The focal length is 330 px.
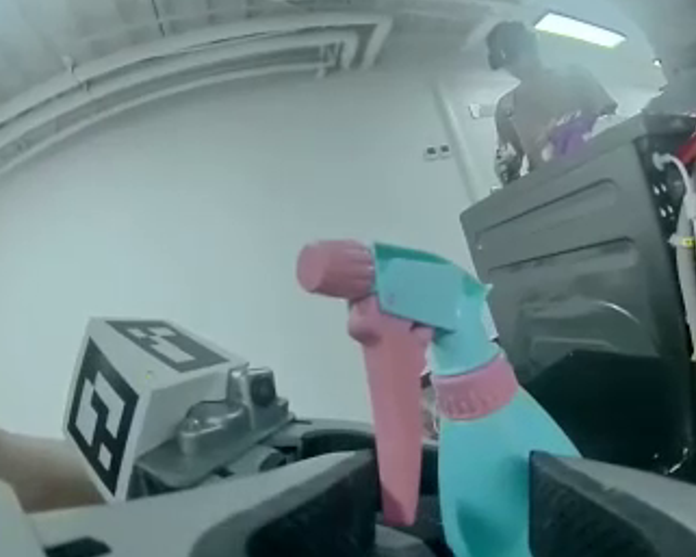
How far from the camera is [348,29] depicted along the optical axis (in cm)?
174.2

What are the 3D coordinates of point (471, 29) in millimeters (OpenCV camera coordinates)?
(762, -1834, 1955)

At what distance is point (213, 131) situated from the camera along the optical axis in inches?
76.08

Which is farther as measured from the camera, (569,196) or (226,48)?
(226,48)

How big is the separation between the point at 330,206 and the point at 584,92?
1444 mm

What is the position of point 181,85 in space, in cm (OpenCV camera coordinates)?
(-100.7, -108.0, 177.5)

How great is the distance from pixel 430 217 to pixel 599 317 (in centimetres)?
166.8

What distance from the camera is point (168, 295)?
6.015ft

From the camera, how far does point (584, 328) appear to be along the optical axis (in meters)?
0.478

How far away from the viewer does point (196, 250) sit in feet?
6.141

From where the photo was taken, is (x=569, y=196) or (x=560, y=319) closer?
(x=569, y=196)

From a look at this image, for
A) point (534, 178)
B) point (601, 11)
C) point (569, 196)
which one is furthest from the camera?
point (601, 11)

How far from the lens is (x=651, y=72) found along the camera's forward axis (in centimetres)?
199.9

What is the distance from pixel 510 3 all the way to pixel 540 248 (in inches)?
82.56

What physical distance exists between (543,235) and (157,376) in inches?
23.11

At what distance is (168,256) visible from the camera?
72.91 inches

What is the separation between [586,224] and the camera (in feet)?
1.368

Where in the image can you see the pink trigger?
(402, 419)
